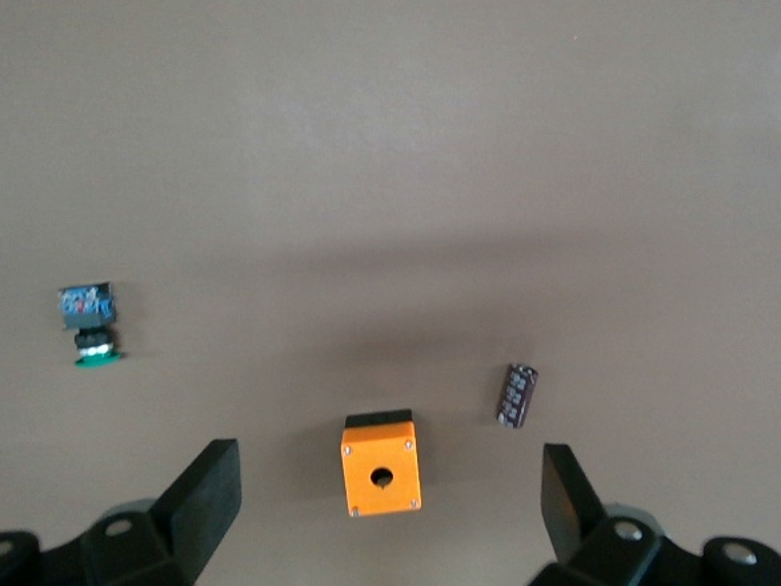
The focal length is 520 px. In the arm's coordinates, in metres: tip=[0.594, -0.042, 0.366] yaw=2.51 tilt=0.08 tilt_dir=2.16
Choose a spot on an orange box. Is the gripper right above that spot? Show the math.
Orange box: pixel (380, 442)
Spot straight below the gripper: (389, 276)
Gap right in the image ≈ -0.013 m
Gap up in the image ≈ -0.153 m
Image right, in the arm's axes = (cos(yaw), sin(yaw)) = (cos(2.51), sin(2.51)) = (-0.807, 0.590)
Image up, in the arm's axes = (-sin(yaw), cos(yaw)) = (-0.590, -0.807)
Move = gap right × image right + gap up × image up = -0.013 × (-0.807, 0.590) + (-0.153) × (-0.590, -0.807) = (0.101, 0.116) m
Goal = tip + move = (0.594, -0.042) + (0.101, 0.116) = (0.695, 0.074) m
Length of the move = √(0.101² + 0.116²) = 0.154 m
Lined up (within 0.02 m)? 0.154 ≥ 0.02, so no
